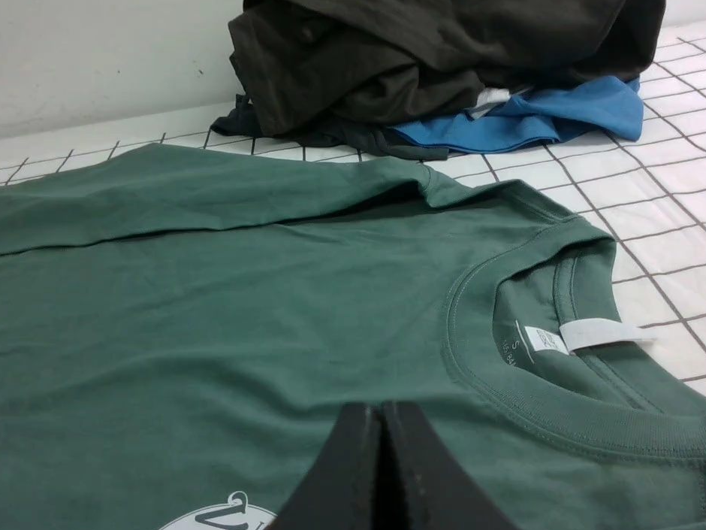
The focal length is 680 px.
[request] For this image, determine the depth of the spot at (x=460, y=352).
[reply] Roughly 35.2 cm
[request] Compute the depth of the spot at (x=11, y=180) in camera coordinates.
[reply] Roughly 66.3 cm
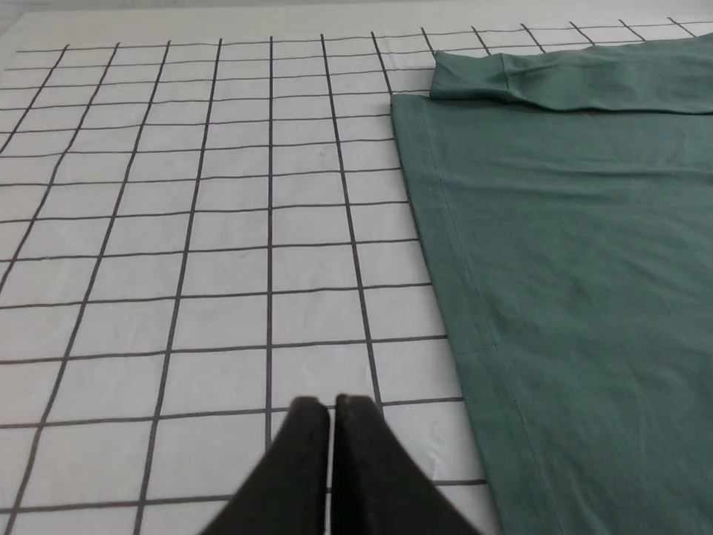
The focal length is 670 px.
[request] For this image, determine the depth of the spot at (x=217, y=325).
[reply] Roughly 32.0 cm
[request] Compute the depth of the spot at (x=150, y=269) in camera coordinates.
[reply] Roughly 35.4 cm
